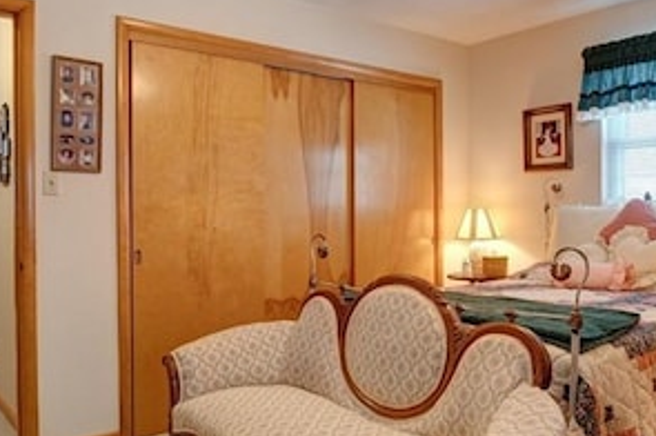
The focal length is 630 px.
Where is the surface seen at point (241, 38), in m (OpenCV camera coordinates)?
(-0.50, -1.05, 3.67)

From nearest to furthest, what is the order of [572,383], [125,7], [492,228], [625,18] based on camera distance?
[572,383] < [125,7] < [625,18] < [492,228]

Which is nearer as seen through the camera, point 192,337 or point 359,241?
point 192,337

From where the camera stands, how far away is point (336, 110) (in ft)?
13.6

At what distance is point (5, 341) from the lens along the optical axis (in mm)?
3801

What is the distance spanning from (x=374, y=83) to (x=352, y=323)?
2.35 m

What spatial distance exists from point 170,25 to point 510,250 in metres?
2.85

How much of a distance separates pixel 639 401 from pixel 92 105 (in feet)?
8.95

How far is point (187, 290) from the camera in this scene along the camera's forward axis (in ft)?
11.5

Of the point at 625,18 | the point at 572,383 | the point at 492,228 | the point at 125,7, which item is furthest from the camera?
the point at 492,228

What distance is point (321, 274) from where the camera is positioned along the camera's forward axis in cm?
415

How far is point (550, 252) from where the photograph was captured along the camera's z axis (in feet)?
13.5

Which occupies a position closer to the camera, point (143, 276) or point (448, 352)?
point (448, 352)

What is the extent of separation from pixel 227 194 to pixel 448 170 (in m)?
1.93

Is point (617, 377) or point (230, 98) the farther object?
point (230, 98)

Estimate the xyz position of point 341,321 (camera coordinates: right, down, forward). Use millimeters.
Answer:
(61, 409, 2508)

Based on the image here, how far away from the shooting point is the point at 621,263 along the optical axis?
3.15 m

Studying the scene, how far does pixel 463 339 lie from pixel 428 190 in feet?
9.02

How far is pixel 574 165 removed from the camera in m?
4.20

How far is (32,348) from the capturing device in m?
3.01

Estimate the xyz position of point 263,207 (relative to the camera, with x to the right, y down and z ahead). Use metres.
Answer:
(-0.38, -0.07, 3.81)

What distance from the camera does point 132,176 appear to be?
10.8 feet

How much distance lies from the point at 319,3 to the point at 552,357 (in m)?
2.82
